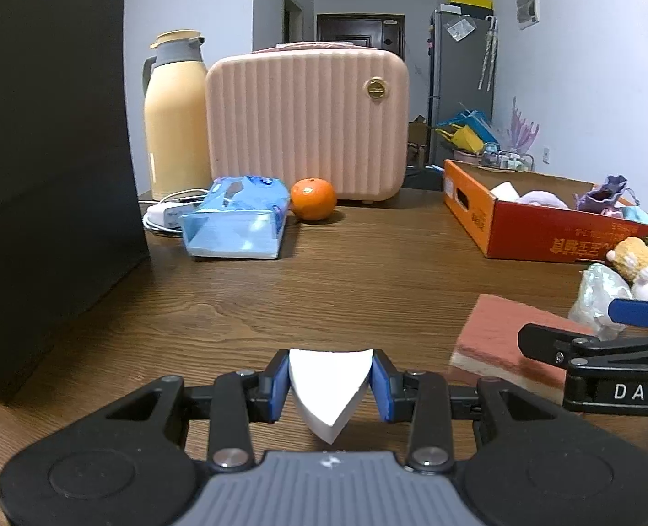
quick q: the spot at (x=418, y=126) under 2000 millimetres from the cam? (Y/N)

N

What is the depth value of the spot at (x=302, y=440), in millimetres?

169 millimetres

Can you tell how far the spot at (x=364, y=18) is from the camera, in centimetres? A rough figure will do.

377 centimetres

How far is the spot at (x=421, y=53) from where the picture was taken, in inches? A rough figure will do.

151 inches

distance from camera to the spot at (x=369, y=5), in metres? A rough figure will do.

3.63 metres

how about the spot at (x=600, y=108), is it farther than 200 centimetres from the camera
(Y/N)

N

